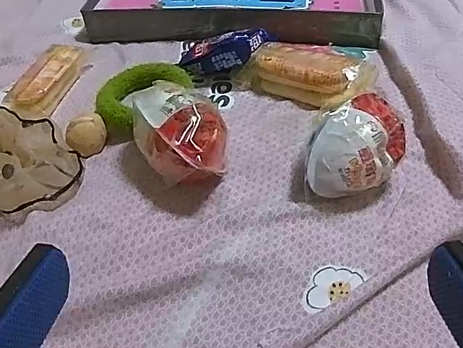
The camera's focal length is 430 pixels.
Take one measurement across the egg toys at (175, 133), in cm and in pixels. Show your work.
Physical span ~ 5.6 cm
Opposite edges: (133, 140), (226, 125)
Span in pixels = sqrt((226 - 133)**2 + (140 - 125)**2) = 94 px
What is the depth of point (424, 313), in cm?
19.0
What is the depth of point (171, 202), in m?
0.25
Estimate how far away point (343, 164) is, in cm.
22.3
